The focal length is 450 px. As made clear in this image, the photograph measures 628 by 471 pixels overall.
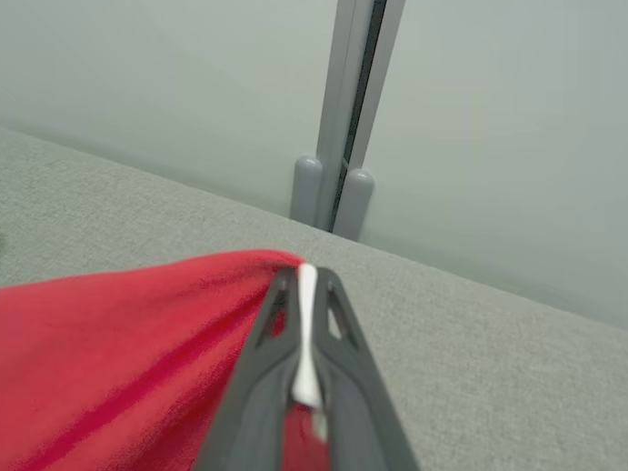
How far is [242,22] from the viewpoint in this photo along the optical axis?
51.5 cm

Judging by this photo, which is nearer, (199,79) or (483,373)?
(483,373)

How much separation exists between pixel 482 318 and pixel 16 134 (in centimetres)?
40.9

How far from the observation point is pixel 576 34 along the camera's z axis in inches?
16.17

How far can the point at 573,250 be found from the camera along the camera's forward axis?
1.806 ft

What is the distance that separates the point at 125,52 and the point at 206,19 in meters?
0.143

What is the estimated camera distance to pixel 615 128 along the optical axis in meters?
0.448

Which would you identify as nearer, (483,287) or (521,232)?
(483,287)

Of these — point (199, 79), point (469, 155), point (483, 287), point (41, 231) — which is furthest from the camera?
point (199, 79)

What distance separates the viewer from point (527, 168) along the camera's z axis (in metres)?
0.508

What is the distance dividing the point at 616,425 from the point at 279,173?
489mm

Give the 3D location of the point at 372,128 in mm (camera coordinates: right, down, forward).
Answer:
(70, -129, 548)

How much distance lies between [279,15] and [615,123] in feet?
1.200

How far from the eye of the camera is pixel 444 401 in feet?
0.775

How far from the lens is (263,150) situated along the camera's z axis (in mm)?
619

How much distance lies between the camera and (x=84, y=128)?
71.4 centimetres

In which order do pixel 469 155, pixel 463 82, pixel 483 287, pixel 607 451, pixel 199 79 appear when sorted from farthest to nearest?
pixel 199 79 > pixel 469 155 > pixel 463 82 > pixel 483 287 > pixel 607 451

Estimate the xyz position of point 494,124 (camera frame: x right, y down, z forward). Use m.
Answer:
(0.196, -0.121, 0.490)

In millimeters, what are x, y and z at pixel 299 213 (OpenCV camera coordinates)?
(-22, -32, 648)

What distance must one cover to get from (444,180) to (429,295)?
292 millimetres

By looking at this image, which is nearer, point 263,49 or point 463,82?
point 463,82

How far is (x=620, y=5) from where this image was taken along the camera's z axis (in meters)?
0.385

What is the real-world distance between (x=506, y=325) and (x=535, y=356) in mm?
26
